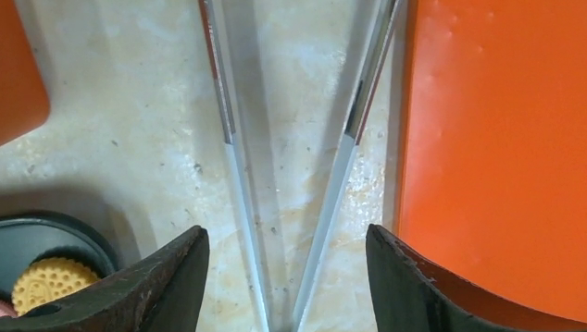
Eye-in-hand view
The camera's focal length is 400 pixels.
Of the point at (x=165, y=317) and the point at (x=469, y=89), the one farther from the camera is the point at (x=469, y=89).
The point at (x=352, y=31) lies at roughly 20 cm from the camera.
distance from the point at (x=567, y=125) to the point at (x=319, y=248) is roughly 16 cm
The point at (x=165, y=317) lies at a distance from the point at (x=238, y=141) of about 13 cm.
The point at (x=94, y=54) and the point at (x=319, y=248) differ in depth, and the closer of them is the point at (x=94, y=54).
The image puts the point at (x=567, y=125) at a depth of 23 cm.
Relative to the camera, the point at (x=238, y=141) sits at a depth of 22 cm.
